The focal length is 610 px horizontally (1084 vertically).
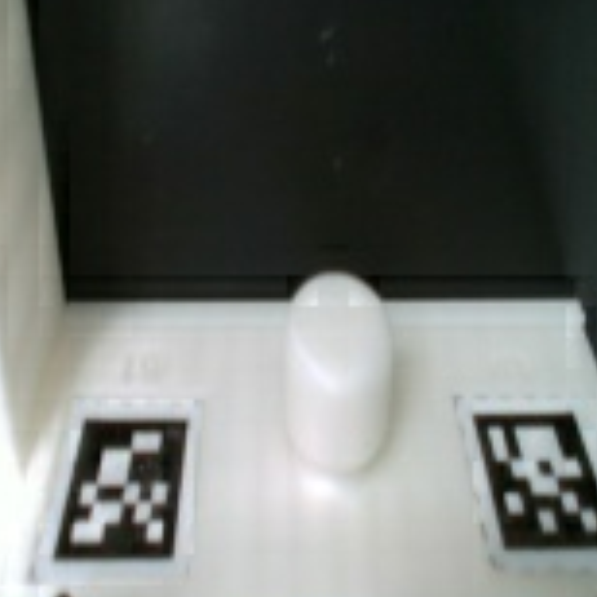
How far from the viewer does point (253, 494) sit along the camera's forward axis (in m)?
0.112

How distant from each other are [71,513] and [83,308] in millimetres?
32

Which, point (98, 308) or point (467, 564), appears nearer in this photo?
point (467, 564)

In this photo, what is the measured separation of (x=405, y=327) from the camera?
5.25 inches

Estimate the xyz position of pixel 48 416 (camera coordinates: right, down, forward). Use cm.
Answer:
(-4.9, 1.3, 11.9)

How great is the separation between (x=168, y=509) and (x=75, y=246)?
0.135ft

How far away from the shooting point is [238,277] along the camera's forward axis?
0.437ft

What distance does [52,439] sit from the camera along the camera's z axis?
116 mm

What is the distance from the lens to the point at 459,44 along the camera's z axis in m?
0.118

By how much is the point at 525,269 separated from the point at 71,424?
9.7cm

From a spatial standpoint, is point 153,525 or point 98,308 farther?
point 98,308

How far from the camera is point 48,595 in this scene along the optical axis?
0.333 feet

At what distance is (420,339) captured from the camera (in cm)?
13.1

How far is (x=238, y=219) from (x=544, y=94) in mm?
63

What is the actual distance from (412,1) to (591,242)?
52 mm

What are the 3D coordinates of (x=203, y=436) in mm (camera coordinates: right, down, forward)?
(-18, 15, 118)

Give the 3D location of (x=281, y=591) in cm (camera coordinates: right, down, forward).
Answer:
(-0.3, 2.8, 10.3)

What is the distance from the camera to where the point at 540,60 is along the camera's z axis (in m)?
0.120

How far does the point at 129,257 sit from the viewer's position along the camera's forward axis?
0.131 metres

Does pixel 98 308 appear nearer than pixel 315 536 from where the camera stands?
No
